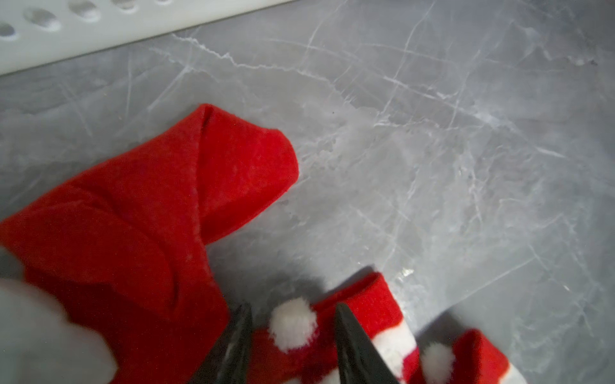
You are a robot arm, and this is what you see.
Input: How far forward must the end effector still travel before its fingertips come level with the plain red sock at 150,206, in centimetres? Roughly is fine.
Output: Roughly 1 cm
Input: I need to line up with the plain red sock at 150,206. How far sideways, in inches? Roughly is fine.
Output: Left: 2 in
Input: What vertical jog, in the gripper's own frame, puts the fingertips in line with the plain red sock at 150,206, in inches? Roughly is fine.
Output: Up: 2 in
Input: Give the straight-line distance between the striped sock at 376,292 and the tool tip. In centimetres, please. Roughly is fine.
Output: Roughly 4 cm
